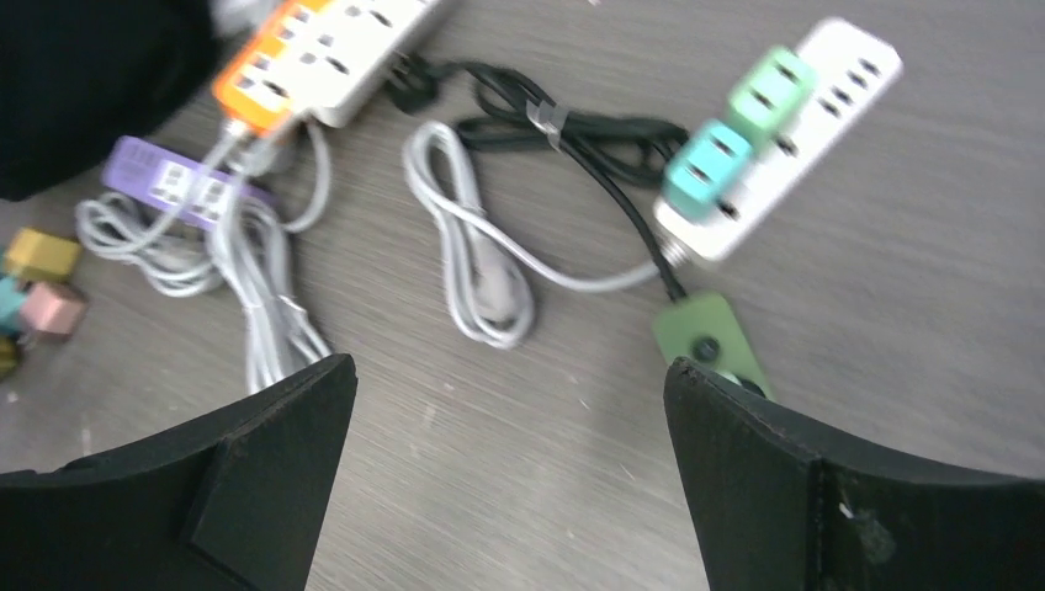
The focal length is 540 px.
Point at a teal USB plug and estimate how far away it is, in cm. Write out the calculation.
Location: (705, 166)
Edges: (680, 214), (736, 134)
Size in the image = √((736 - 680)² + (214 - 134)²) = 98 px
True size ≈ 4.9 cm
Distance from the camera = focal length × true size / size in the image = 540 × 4.9 / 98 = 27.0 cm
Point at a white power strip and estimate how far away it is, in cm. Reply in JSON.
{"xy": [854, 60], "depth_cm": 30.1}
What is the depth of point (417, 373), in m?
0.38
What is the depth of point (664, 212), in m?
0.32
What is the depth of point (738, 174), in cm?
28.4
